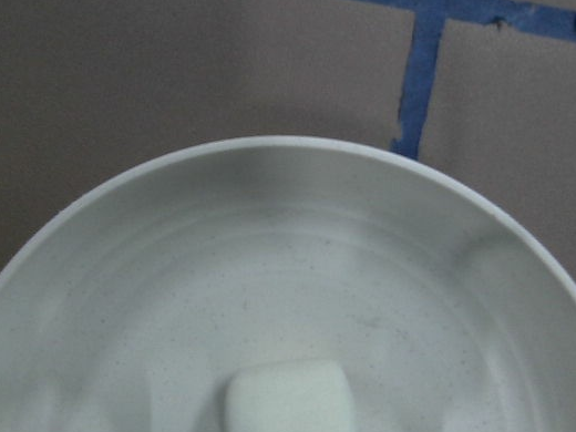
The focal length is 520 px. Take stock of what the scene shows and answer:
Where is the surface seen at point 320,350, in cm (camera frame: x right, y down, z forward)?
(1.1, 4.6, 17.7)

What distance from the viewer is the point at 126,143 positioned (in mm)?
174

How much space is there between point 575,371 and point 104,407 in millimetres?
152

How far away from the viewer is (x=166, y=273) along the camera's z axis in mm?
175

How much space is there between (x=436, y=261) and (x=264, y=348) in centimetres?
6.5

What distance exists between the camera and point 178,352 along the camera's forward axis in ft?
0.582

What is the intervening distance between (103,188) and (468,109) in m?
0.122

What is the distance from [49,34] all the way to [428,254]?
14.8cm

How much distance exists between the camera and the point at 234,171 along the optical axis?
0.520 ft

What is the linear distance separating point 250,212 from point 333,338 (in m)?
0.052

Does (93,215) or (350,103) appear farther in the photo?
(350,103)

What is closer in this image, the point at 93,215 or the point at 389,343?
the point at 93,215

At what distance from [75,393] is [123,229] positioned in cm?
5.9

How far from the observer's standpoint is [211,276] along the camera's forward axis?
0.581ft

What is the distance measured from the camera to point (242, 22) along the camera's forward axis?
174 millimetres

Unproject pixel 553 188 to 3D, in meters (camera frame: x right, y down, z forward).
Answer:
(0.091, -0.009, 0.179)

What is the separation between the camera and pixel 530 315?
163 mm

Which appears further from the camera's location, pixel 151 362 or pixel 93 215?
pixel 151 362

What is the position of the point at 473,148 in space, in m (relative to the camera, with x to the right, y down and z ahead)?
(0.063, -0.023, 0.177)

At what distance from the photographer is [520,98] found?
0.581ft

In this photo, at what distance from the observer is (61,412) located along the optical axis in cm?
17.1
